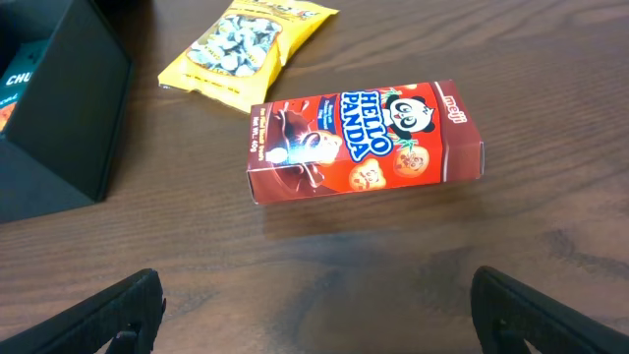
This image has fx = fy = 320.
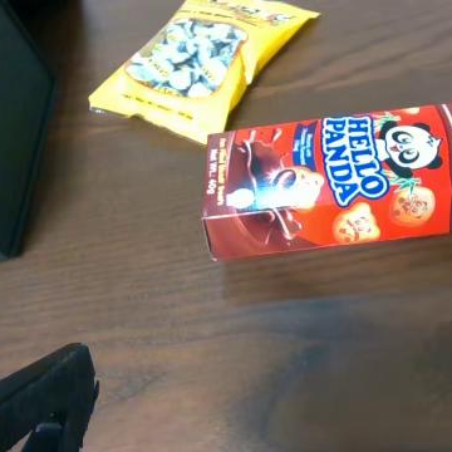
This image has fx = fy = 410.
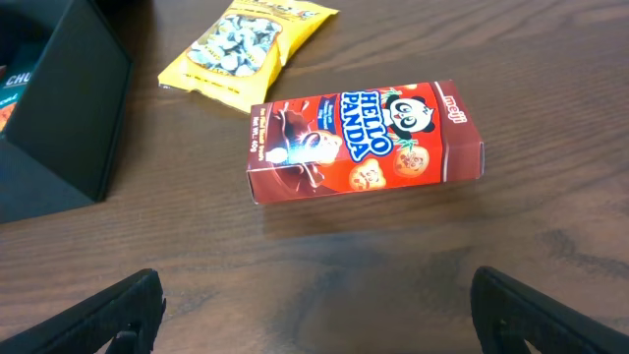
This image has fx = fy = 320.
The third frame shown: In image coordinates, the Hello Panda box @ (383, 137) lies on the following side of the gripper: right.
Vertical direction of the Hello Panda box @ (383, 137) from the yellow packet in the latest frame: down
